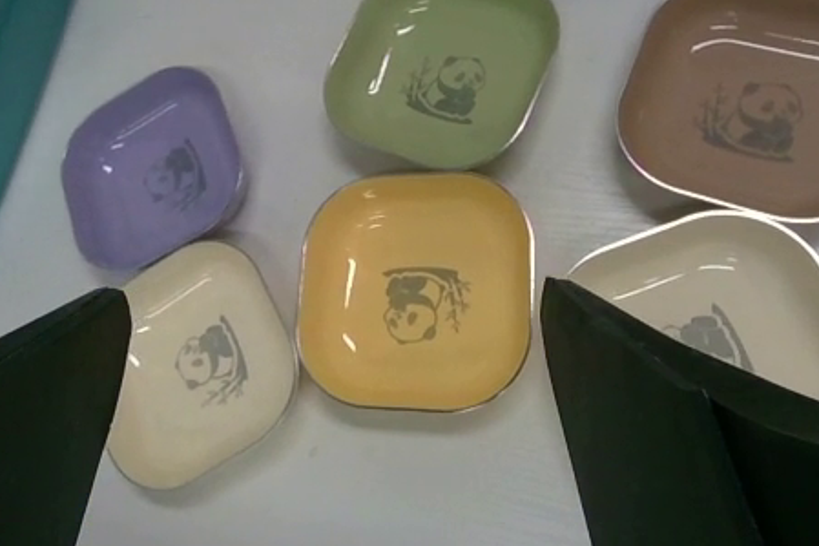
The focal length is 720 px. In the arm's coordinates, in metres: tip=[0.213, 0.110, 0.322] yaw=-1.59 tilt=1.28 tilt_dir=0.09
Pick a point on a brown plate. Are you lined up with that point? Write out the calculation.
Brown plate: at (770, 92)
Where the gripper would land, going straight down: (526, 428)
Gap right in the picture ~ 0.161 m
Gap up in the picture ~ 0.184 m
Picture right, in the arm's axes = (cos(yaw), sin(yaw)) = (cos(-1.59), sin(-1.59)) = (-0.019, -1.000)
Picture up, in the arm's axes = (-sin(yaw), cos(yaw)) = (1.000, -0.019)
Move = gap right * picture right + gap up * picture up = 0.161 * (-0.019, -1.000) + 0.184 * (1.000, -0.019) = (0.181, -0.164) m
New position = tip + move = (0.213, 0.110) + (0.181, -0.164) = (0.394, -0.054) m
Length of the move = sqrt(0.181**2 + (-0.164)**2) = 0.244 m
Lined up (within 0.02 m)? 0.244 >= 0.02, so no
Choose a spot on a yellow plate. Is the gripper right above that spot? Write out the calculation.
Yellow plate: at (418, 260)
Where the gripper would land, going straight down: (526, 428)
Gap right in the picture ~ -0.058 m
Gap up in the picture ~ 0.105 m
Picture right, in the arm's axes = (cos(yaw), sin(yaw)) = (cos(-1.59), sin(-1.59)) = (-0.019, -1.000)
Picture up, in the arm's axes = (-sin(yaw), cos(yaw)) = (1.000, -0.019)
Move = gap right * picture right + gap up * picture up = -0.058 * (-0.019, -1.000) + 0.105 * (1.000, -0.019) = (0.106, 0.056) m
New position = tip + move = (0.213, 0.110) + (0.106, 0.056) = (0.319, 0.166) m
Length of the move = sqrt(0.106**2 + 0.056**2) = 0.120 m
Lined up (within 0.02 m)? 0.120 >= 0.02, so no
